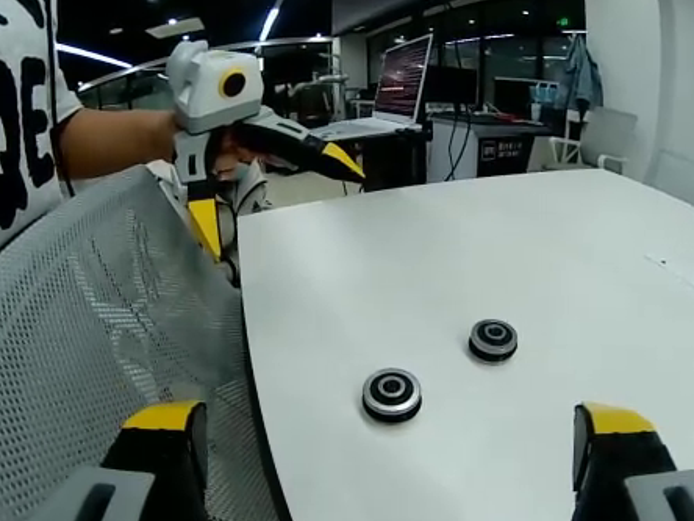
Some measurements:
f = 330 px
> What is the depth value of the spot at column 188, row 271, in millimeters?
301 millimeters
> How far into the scene is the spot at column 493, row 22, counting from the camera, in millimeters?
2888 millimeters
> What's the distance to the spot at column 508, row 348 from the camera position, in millimeters?
246 millimeters
